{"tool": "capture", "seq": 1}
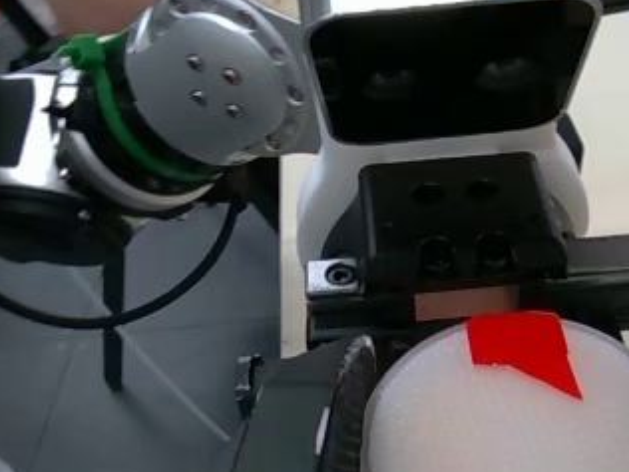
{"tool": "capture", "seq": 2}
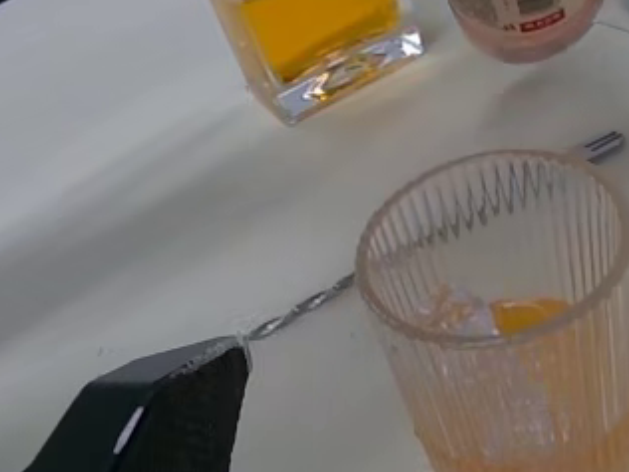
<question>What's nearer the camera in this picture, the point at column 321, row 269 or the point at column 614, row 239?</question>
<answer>point at column 614, row 239</answer>
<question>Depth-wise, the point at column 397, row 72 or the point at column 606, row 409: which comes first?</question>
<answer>point at column 606, row 409</answer>
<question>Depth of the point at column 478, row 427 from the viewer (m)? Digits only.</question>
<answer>0.183</answer>
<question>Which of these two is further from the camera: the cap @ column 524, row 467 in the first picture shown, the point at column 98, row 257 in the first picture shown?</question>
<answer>point at column 98, row 257 in the first picture shown</answer>
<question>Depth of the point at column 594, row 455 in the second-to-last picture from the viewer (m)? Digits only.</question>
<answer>0.079</answer>
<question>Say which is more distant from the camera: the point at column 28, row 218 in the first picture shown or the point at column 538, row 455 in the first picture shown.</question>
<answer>point at column 28, row 218 in the first picture shown</answer>
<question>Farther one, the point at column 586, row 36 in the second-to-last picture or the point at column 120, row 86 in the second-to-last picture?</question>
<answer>point at column 120, row 86 in the second-to-last picture</answer>
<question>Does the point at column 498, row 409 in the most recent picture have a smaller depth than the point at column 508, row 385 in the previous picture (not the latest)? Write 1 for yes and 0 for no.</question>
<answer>0</answer>
